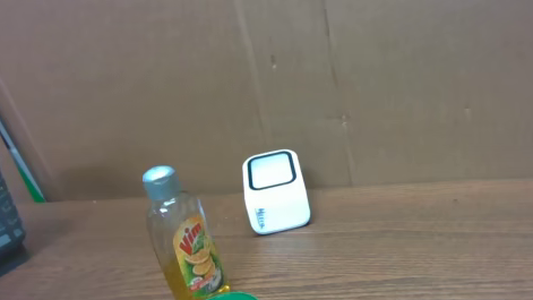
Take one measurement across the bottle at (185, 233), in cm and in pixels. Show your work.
Actual size ≈ 5.6 cm
Endpoints: (153, 244), (206, 226)
Size in pixels = √((206 − 153)² + (244 − 226)²) = 56 px
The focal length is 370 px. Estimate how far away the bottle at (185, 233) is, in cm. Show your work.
Depth = focal length × actual size / size in pixels = 370 × 5.6 / 56 = 37.0 cm
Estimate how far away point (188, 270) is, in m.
0.377
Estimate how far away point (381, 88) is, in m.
0.566
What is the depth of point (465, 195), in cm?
55.0
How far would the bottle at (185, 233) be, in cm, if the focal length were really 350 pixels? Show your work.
Depth = focal length × actual size / size in pixels = 350 × 5.6 / 56 = 35.0 cm
